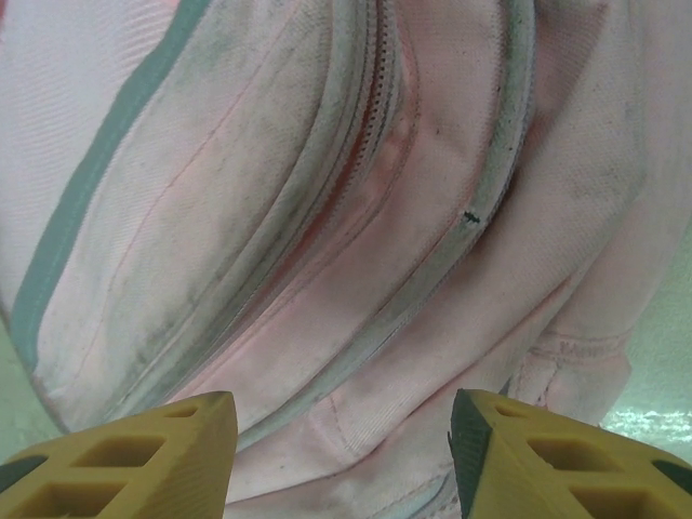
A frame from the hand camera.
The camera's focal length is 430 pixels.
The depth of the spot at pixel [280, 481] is sixteen centimetres.
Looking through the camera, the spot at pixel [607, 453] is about six centimetres away.
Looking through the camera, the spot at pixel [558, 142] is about ten centimetres away.
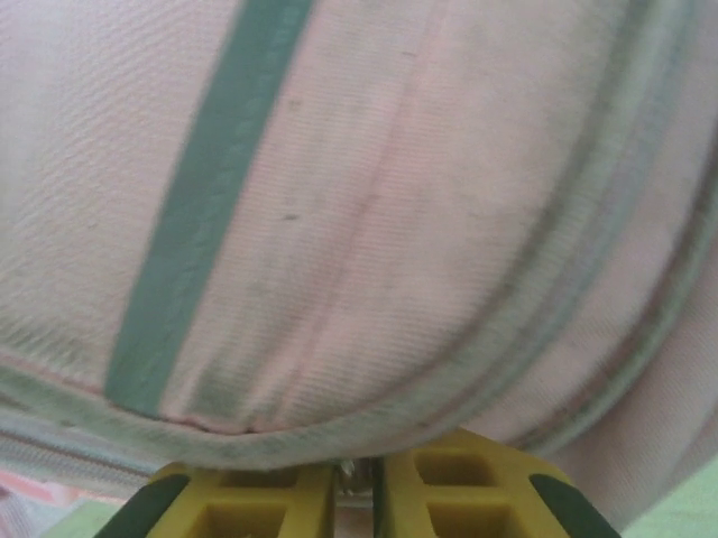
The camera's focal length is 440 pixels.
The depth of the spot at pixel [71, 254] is nine centimetres.
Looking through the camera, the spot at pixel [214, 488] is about six centimetres away.
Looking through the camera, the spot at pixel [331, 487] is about six centimetres away.
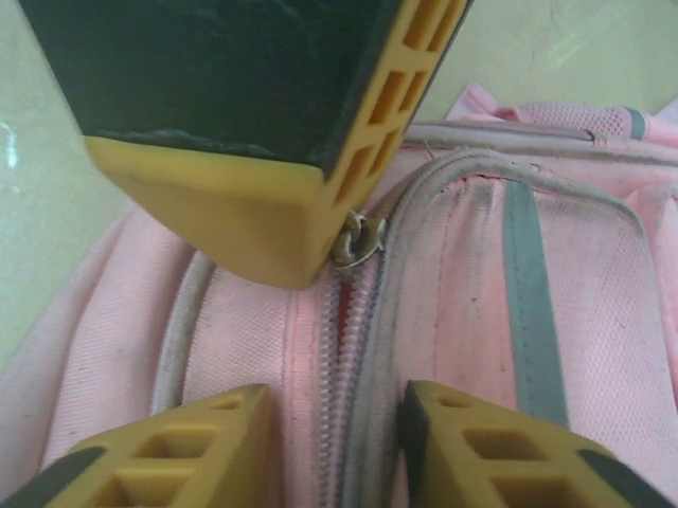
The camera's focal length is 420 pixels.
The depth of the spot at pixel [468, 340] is ten centimetres.
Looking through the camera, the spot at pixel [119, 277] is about eleven centimetres away.
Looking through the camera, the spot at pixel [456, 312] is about ten centimetres away.
